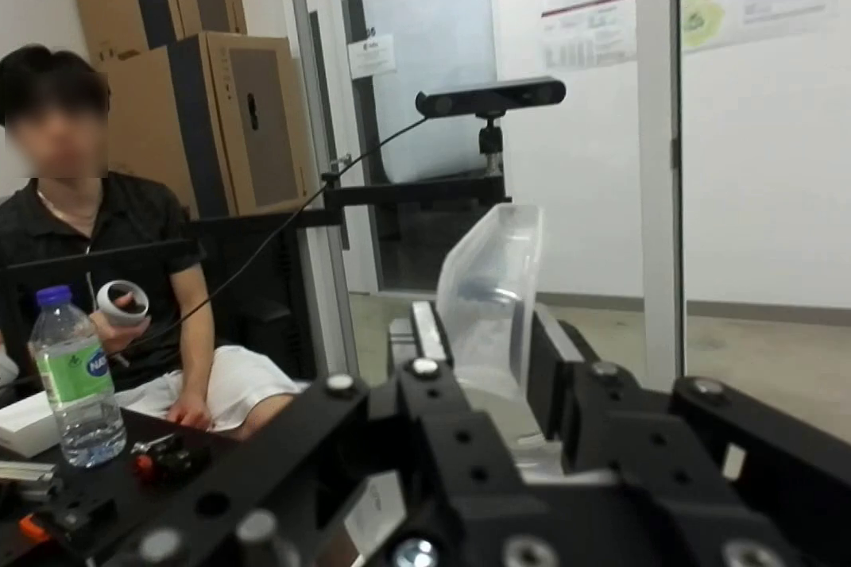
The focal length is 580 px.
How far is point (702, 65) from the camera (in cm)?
268.0
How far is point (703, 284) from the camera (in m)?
2.94
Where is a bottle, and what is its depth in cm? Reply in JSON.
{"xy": [67, 351], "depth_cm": 65.1}
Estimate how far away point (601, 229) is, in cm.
324.2
